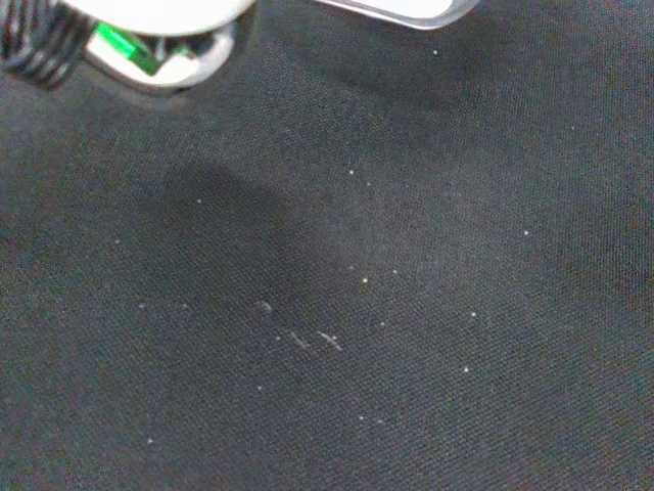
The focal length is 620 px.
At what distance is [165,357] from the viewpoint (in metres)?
0.121

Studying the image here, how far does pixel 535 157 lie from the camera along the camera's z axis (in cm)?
14.9

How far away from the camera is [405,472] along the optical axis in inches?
4.61

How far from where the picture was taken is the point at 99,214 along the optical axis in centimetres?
13.1

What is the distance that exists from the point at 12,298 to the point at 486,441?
0.096 meters

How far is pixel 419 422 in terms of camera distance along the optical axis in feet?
0.397

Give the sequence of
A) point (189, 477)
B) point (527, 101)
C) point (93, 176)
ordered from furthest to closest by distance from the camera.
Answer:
1. point (527, 101)
2. point (93, 176)
3. point (189, 477)

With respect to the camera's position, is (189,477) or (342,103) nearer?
(189,477)

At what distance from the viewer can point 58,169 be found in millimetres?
134

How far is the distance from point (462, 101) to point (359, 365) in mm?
71

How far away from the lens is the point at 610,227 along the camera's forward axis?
143 mm

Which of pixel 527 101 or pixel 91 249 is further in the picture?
pixel 527 101

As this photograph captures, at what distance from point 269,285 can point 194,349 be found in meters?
0.019

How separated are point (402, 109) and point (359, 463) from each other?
0.267ft

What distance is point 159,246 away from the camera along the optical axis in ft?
0.426

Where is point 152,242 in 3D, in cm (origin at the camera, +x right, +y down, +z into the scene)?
(-3.7, -0.1, 13.0)

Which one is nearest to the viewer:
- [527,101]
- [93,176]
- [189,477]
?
[189,477]

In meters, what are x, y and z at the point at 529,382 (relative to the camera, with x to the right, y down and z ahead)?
(0.040, 0.027, 0.127)

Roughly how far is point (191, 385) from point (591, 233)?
93mm

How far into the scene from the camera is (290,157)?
142 millimetres

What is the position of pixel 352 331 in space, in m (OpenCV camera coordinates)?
(0.004, 0.017, 0.127)

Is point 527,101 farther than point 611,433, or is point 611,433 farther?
point 527,101
